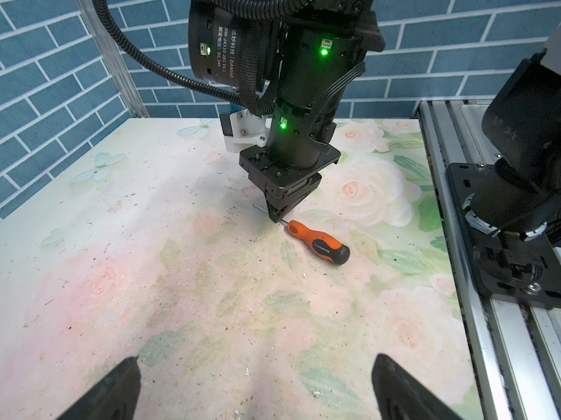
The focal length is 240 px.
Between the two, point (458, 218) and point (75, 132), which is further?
point (75, 132)

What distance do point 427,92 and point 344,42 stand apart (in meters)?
0.421

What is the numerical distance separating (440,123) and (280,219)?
0.350m

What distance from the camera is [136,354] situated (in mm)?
218

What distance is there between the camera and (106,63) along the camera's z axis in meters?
0.577

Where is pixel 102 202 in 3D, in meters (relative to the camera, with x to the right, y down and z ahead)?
(-0.313, -0.012, 0.380)

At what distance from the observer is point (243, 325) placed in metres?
0.235

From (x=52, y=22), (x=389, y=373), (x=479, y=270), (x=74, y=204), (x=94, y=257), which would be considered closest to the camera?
(x=389, y=373)

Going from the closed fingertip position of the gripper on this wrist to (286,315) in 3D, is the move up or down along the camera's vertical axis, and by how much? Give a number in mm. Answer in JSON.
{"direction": "down", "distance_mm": 47}

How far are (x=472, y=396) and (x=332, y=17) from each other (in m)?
0.283

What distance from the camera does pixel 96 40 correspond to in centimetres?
54.7

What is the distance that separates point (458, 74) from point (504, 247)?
0.344 metres

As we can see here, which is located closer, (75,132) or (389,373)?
(389,373)

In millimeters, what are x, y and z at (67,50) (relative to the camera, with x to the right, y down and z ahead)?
(-480, -336, 499)

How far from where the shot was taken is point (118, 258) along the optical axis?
301mm

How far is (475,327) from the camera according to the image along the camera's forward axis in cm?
23.0

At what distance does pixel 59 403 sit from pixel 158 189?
288mm

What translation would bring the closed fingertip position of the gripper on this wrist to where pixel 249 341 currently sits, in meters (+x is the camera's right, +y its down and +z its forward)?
(-0.020, 0.066, 0.134)

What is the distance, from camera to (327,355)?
215 millimetres

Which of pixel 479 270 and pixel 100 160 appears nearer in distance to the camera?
pixel 479 270

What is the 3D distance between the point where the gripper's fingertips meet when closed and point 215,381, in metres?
0.152

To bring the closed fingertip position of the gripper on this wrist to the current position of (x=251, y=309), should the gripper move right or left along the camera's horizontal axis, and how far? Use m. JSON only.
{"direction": "left", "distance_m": 0.021}

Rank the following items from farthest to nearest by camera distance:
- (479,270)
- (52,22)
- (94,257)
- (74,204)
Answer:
1. (52,22)
2. (74,204)
3. (94,257)
4. (479,270)

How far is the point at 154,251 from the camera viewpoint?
1.004ft

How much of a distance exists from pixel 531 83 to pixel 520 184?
84 millimetres

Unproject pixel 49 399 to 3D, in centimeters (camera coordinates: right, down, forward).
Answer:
(-22.2, 17.0, 19.3)

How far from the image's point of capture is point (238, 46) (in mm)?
167
